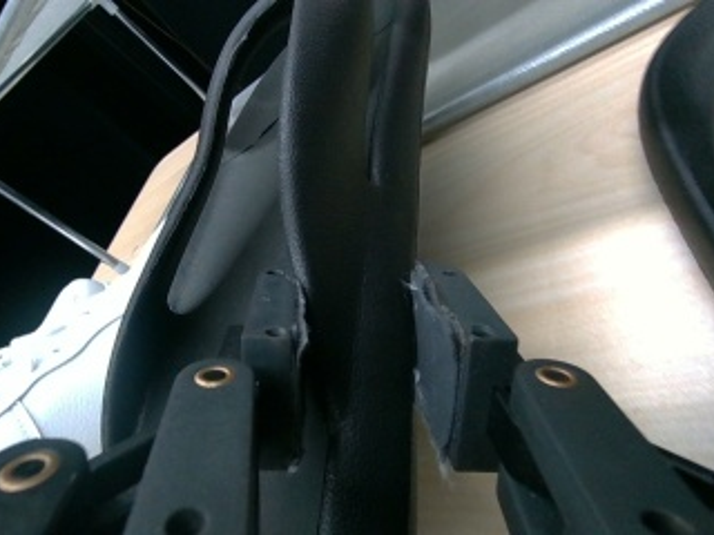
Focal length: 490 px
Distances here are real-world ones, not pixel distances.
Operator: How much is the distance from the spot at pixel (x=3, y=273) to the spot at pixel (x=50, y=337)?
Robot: around 115.4 centimetres
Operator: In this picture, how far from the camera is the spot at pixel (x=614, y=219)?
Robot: around 17.2 centimetres
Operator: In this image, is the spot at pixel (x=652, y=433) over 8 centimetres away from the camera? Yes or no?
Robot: yes
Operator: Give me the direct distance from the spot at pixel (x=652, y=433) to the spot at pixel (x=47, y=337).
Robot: around 23.9 centimetres
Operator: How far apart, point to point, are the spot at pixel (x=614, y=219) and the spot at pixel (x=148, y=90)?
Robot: around 172.9 centimetres
